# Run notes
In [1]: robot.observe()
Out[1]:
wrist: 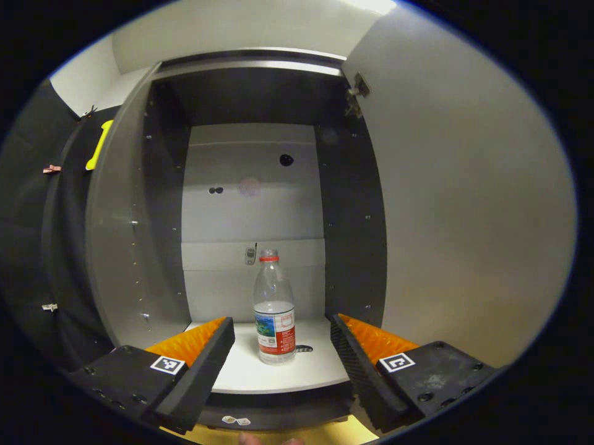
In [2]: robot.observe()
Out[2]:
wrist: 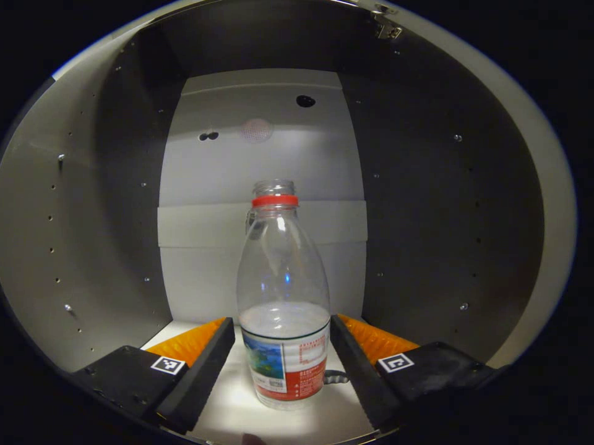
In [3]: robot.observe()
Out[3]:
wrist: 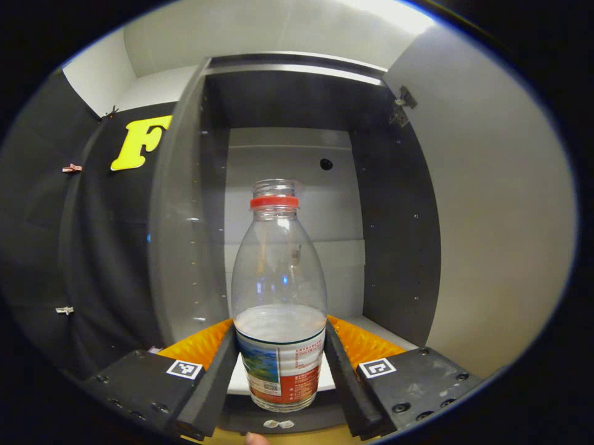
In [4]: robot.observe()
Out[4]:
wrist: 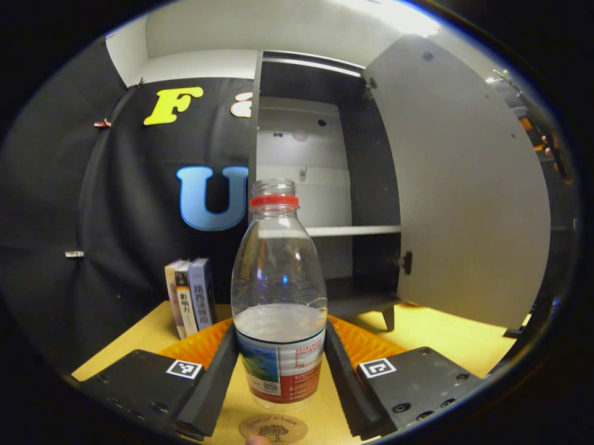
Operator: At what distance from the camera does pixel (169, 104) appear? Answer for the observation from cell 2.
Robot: Maybe 0.259m.
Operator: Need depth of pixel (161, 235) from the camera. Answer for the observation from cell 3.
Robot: 0.157m or so.
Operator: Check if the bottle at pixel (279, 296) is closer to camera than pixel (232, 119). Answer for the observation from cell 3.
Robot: yep
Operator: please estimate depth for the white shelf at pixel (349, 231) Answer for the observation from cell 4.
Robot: 0.380m, roughly.
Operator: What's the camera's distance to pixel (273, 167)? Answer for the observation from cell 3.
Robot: It's about 0.501m away.
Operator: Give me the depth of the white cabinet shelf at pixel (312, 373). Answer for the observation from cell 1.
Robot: Close to 0.224m.
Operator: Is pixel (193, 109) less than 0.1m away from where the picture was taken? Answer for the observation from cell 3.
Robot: nope
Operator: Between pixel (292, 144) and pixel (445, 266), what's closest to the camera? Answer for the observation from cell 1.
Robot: It looks like pixel (445, 266) is nearer.
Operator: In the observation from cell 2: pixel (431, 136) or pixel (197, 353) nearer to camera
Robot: Pixel (197, 353), by the look of it.
